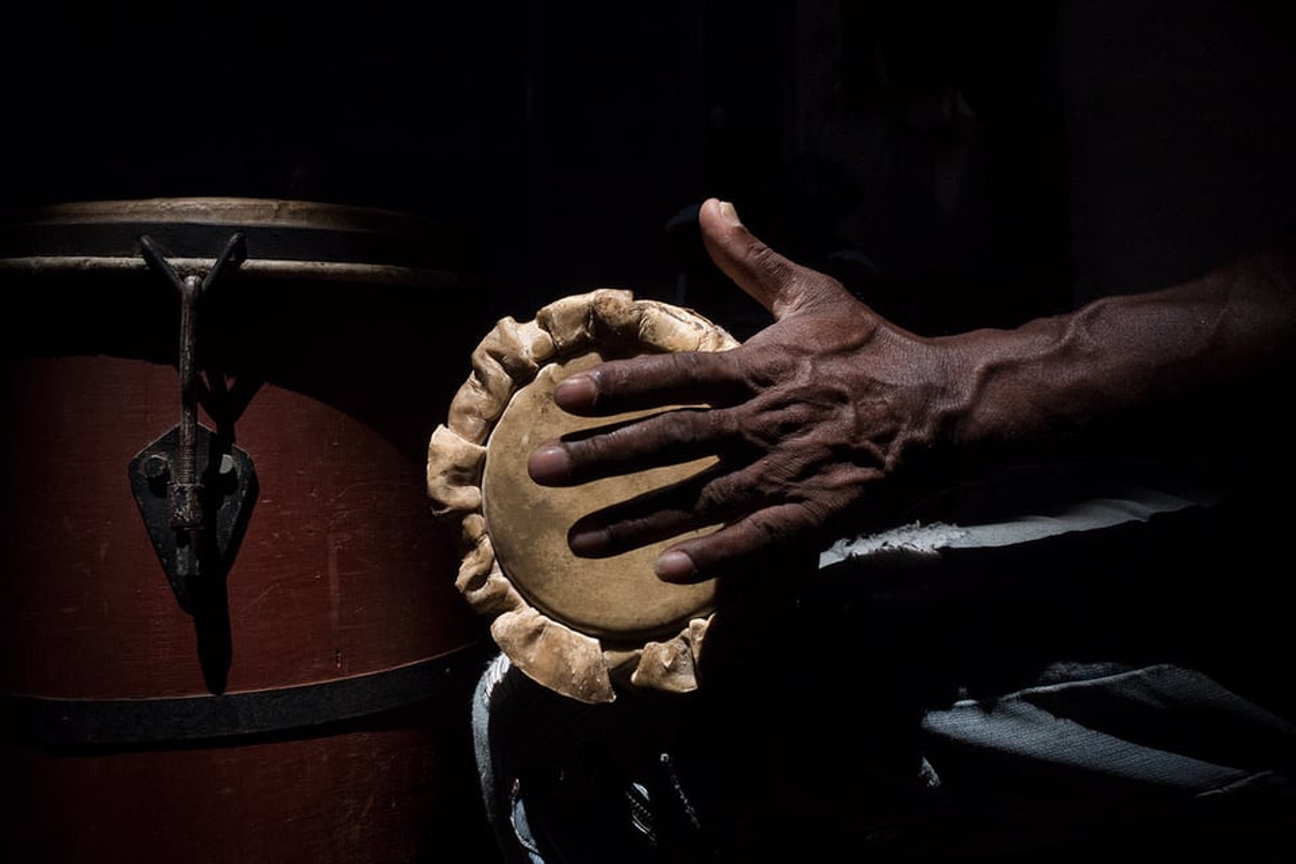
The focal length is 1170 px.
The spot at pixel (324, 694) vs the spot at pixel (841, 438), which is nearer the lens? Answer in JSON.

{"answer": "spot at pixel (841, 438)"}

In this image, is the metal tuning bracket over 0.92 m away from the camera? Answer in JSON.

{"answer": false}

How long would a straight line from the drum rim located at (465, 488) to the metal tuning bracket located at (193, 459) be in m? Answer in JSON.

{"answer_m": 0.162}

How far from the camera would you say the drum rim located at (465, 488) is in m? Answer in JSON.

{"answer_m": 0.506}

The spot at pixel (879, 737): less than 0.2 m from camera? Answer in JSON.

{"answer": false}

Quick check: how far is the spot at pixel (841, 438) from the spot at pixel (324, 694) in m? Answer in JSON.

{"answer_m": 0.333}

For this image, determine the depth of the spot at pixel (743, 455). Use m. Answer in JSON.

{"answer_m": 0.449}

